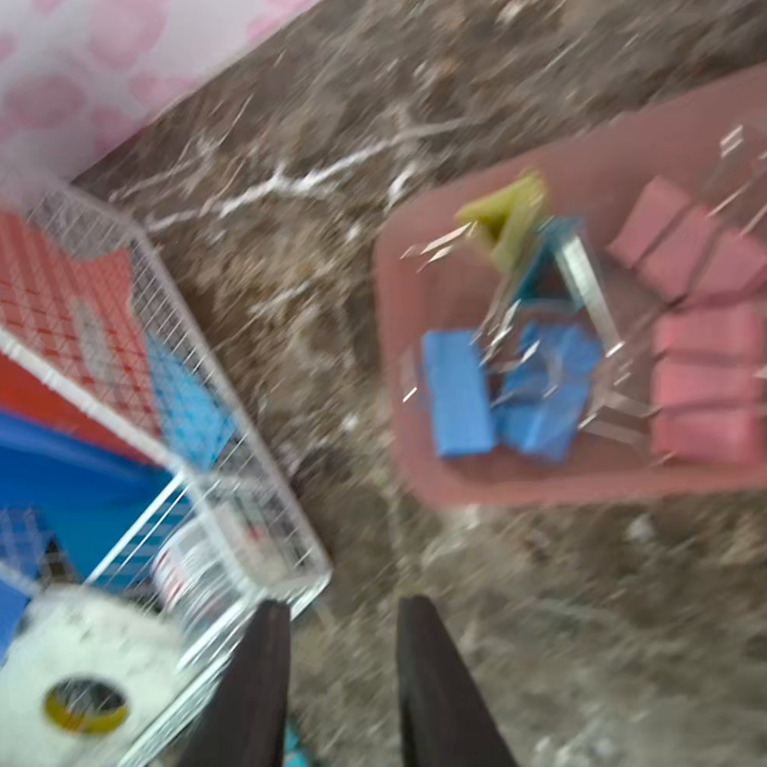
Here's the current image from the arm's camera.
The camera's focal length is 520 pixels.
Lining up with the tape roll — what's the left/right and up/down move for the gripper? No need to be exact.
13 centimetres to the left, then 18 centimetres down
Teleop check — nudging the hand 9.5 centimetres forward, would it still be short of the blue clip at (462, 427)? Yes or no?
yes
right of the claw: the blue clip at (462, 427)? Yes or no?
yes
If the hand keeps moving straight where it points, how far until the fingertips are level with the tape roll? No need to be exact.
10 centimetres
